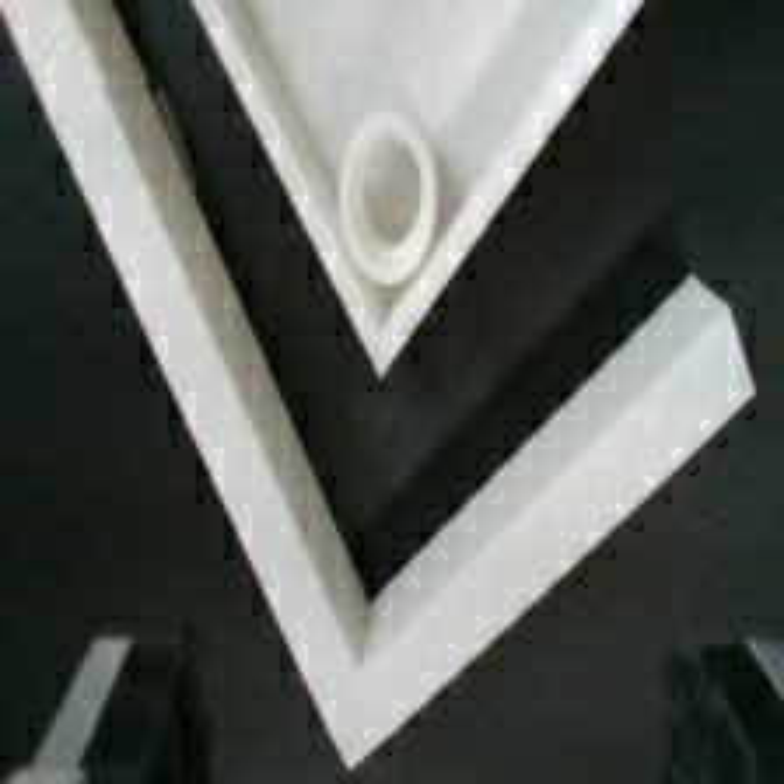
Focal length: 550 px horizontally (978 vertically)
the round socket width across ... 3.2cm
